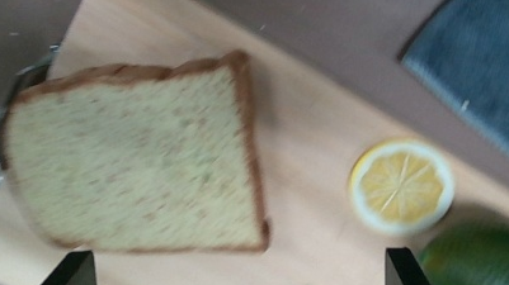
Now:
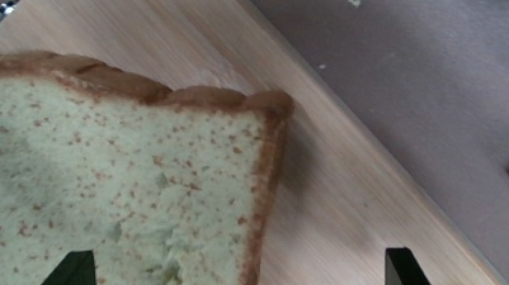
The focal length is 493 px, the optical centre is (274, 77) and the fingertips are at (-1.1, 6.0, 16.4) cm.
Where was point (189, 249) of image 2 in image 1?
[212, 159]
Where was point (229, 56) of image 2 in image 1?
[202, 37]
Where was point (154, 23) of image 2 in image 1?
[150, 31]
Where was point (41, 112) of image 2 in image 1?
[100, 103]
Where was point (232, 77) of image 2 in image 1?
[208, 50]
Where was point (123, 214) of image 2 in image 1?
[167, 150]
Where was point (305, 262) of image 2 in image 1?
[285, 152]
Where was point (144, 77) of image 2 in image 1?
[154, 66]
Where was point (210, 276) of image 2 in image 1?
[229, 172]
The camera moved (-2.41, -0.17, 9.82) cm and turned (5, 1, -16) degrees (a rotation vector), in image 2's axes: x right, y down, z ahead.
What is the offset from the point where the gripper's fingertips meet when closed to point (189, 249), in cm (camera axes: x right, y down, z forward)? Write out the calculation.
Match in image 1: (212, 159)
Lens distortion: small
With the camera's turn undone = (212, 159) rotated by (-5, -1, 16) degrees = (176, 182)
Disparity in y = 182 - 249 = -67 px
Pixels from centre = 182 - 77 = 105 px
Depth = (focal length · move down - pixels from centre · move ahead) / disparity = (493 · (-0.17) - 105 · 9.82) / (-67) = (-83.81 - 1031.1) / (-67) = -1114.91 / (-67) = 16.6 cm
Right of the camera = (x - centre x) · depth / focal length = (189 - 274) · 16.6 / 493 = -2.9 cm
Down from the camera = (y - centre y) · depth / focal length = (249 - 77) · 16.6 / 493 = 5.8 cm
From the fingertips = (right, down, depth) - fingertips = (-2.9, 5.8, 16.6) - (-1.1, 6.0, 16.4) = (-1.8, -0.2, 0.2) cm
Between the fingers? yes
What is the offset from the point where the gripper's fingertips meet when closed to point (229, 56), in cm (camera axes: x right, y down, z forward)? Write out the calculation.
Match in image 1: (202, 37)
Lens distortion: small
With the camera's turn undone = (202, 37) rotated by (-5, -1, 16) degrees = (202, 60)
Disparity in x = 202 - 229 = -27 px
Pixels from centre = 202 - 274 = -72 px
Depth = (focal length · move right - pixels from centre · move ahead) / disparity = (493 · (-2.41) - (-72) · 9.82) / (-27) = (-1188.13 - (-707.04)) / (-27) = -481.09 / (-27) = 17.8 cm
Right of the camera = (x - centre x) · depth / focal length = (229 - 274) · 17.8 / 493 = -1.6 cm
Down from the camera = (y - centre y) · depth / focal length = (56 - 77) · 17.8 / 493 = -0.8 cm
From the fingertips = (right, down, depth) - fingertips = (-1.6, -0.8, 17.8) - (-1.1, 6.0, 16.4) = (-0.5, -6.8, 1.4) cm
Between the fingers? no
